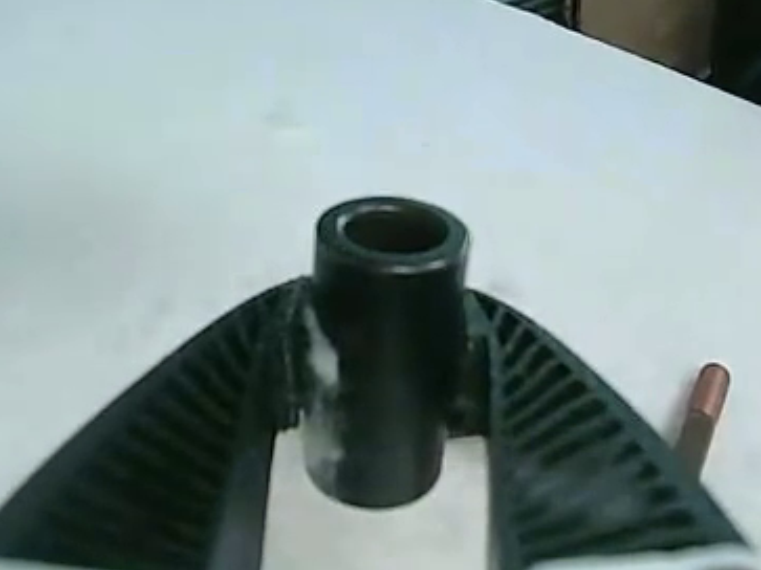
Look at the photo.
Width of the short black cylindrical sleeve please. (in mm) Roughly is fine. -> About 21 mm.
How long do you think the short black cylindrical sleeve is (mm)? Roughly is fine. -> About 43 mm.
